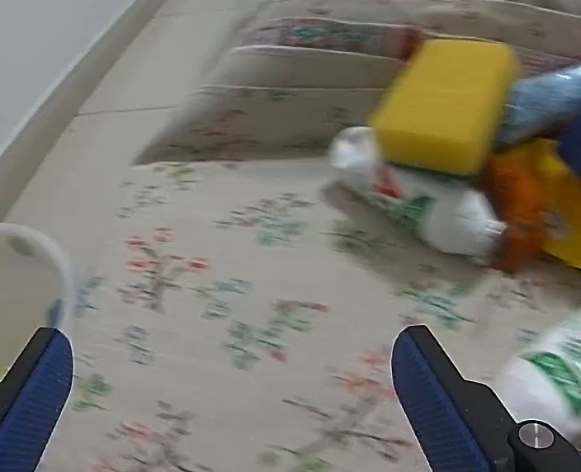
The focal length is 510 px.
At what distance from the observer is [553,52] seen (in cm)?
30.6

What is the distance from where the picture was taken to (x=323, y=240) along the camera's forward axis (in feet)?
0.97

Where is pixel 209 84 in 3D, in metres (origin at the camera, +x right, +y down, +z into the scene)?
(-0.056, -0.105, 0.341)

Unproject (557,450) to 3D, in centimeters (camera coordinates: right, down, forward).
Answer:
(4.4, 3.5, 7.0)

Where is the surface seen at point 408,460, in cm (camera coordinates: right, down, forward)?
(5.2, 9.7, 20.1)

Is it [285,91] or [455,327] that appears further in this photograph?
[285,91]

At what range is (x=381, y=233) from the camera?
0.30 meters

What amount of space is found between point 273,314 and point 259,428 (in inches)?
2.50

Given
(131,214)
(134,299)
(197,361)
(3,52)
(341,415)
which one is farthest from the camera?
(3,52)

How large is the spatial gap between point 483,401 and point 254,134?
287 millimetres

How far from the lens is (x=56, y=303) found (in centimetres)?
38.9

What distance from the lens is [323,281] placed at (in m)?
0.28

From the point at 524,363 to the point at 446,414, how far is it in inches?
5.43

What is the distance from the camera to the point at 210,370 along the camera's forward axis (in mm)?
240

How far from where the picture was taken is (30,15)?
0.89 metres

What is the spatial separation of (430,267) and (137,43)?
132.0 cm

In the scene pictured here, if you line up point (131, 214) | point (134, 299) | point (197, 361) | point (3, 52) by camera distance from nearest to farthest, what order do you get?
point (197, 361)
point (134, 299)
point (131, 214)
point (3, 52)

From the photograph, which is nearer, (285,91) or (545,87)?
(545,87)

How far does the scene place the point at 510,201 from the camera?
0.879 ft

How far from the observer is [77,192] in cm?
87.3

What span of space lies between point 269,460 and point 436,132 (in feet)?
0.57

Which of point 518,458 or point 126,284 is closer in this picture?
point 518,458

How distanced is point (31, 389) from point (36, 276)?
0.32m
